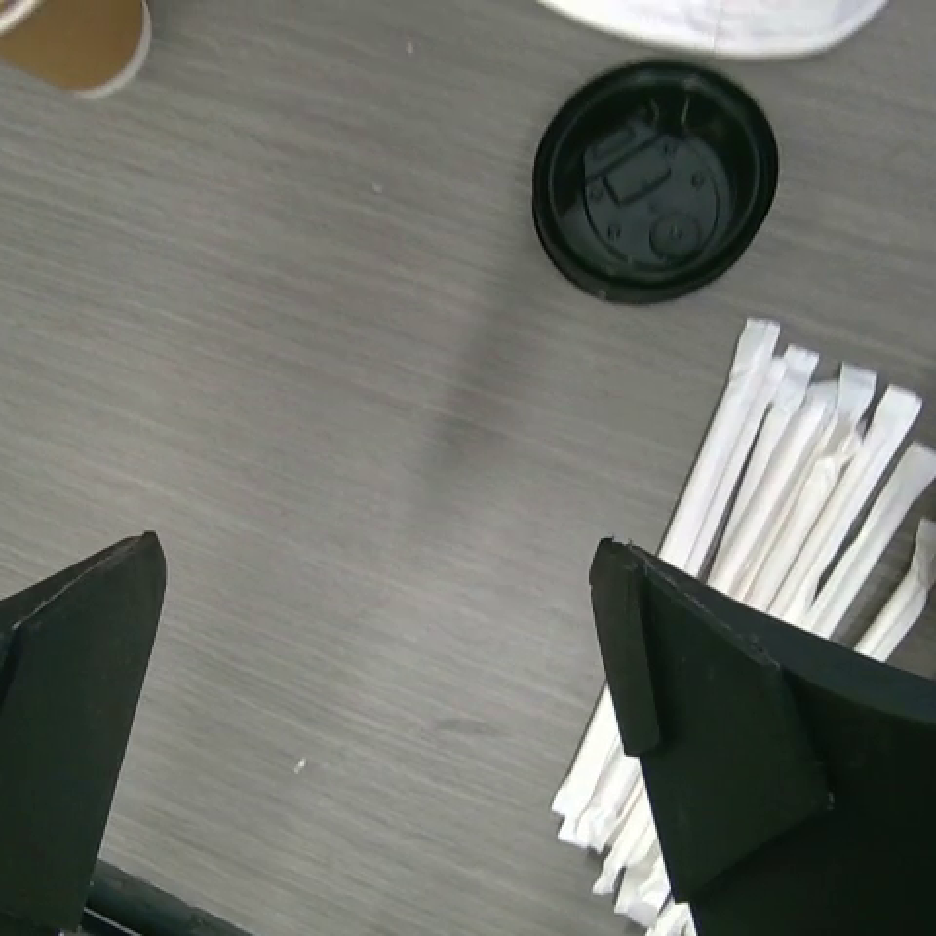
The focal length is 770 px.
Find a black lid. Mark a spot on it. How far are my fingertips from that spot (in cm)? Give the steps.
Where the fingertips would meet: pixel (378, 559), depth ≈ 14.9 cm
Black lid: pixel (656, 166), depth ≈ 30.9 cm
Forward = object depth - fingertip depth = 30.9 - 14.9 = 16.0 cm
Right of the fingertips ≈ 11.0 cm
Down from the fingertips ≈ -14.0 cm
Distance = √(forward² + right² + down²) = √(16.0² + 11.0² + (-14.0)²) = 23.9 cm
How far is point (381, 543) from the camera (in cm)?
36.5
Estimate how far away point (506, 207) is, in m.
0.344
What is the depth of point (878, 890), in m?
0.068
